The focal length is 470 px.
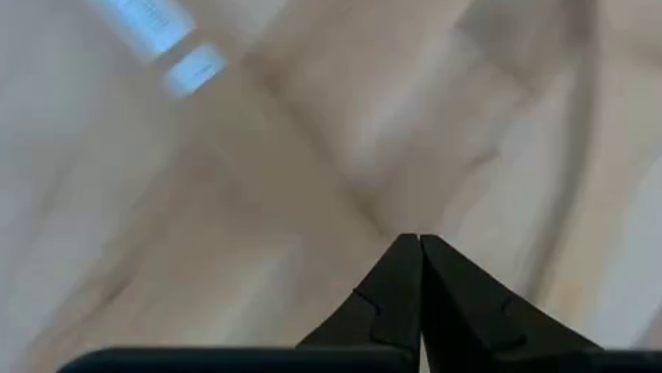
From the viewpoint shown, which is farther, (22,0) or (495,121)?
(495,121)

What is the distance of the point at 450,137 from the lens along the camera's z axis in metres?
0.152

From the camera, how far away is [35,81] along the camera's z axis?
0.133 meters

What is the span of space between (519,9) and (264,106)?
9.0cm

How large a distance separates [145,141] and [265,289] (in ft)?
0.187

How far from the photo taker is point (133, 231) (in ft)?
0.466

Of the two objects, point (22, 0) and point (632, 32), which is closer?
point (22, 0)

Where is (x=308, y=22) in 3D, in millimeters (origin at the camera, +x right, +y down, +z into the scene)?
(-6, -50, 141)

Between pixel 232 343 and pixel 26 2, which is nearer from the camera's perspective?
pixel 26 2

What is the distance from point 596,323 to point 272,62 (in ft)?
0.503

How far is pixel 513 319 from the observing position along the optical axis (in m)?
0.064

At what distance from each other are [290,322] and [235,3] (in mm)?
99

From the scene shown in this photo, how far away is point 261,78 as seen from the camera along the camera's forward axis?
0.141 meters

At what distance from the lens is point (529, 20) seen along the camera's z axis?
0.490 feet

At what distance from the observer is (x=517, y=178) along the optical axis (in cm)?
15.8

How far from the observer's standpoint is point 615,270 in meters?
0.170

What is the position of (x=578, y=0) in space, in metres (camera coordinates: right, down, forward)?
(0.085, -0.064, 0.151)

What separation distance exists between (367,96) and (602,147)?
9.0 cm

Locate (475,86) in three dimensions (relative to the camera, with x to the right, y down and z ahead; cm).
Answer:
(4.8, -3.3, 15.1)

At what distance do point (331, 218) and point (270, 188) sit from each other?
22 millimetres

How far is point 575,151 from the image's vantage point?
0.160m
